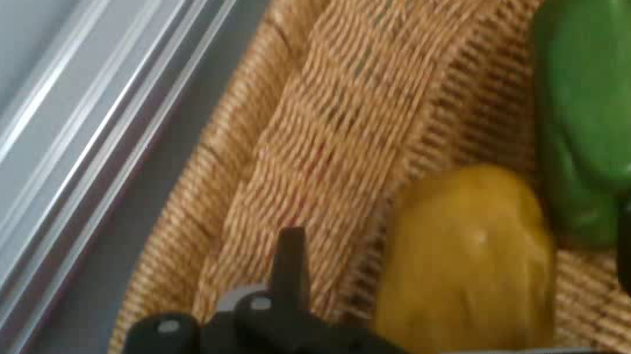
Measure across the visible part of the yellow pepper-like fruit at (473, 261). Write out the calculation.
Physical span: about 5.0 cm
Edges: (385, 261), (556, 261)
Span in the image = 556 - 385 = 171 px
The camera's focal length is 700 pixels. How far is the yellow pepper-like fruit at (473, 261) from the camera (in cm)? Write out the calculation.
Depth = focal length * physical span / span in the image = 700 * 5.0 / 171 = 20.5 cm
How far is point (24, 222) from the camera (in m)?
0.278
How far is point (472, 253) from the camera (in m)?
0.203
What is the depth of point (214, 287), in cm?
23.2
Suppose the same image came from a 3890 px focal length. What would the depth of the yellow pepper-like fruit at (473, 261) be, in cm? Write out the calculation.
Depth = focal length * physical span / span in the image = 3890 * 5.0 / 171 = 113.7 cm
